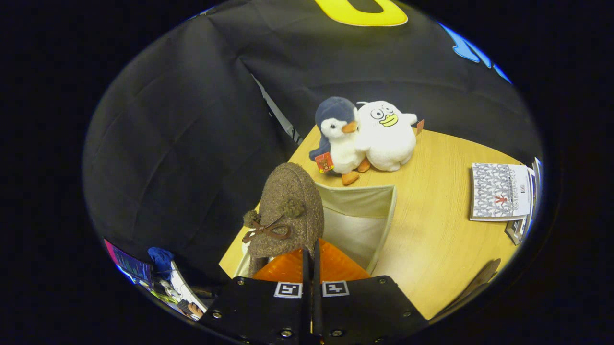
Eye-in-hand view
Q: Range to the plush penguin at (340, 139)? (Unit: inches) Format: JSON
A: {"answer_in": 13.6}
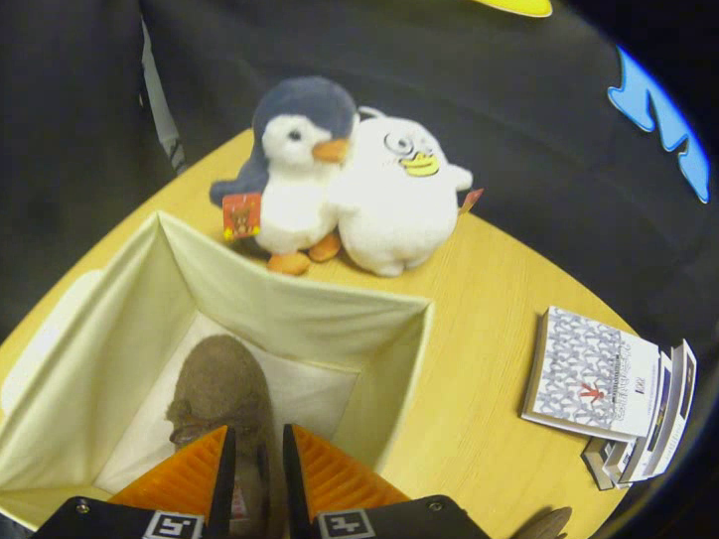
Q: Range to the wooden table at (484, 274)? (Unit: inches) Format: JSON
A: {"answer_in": 18.3}
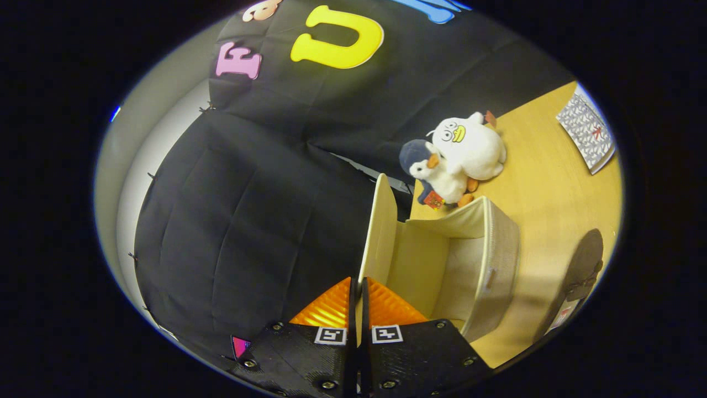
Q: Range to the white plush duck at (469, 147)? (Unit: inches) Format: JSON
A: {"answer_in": 13.3}
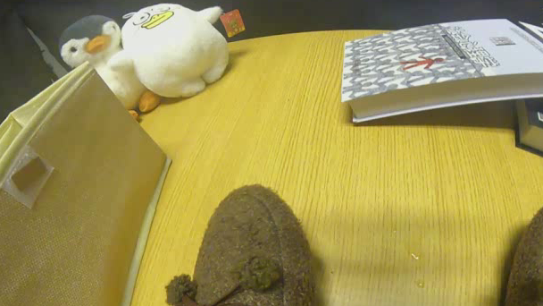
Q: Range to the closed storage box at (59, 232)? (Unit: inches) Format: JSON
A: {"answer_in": 7.1}
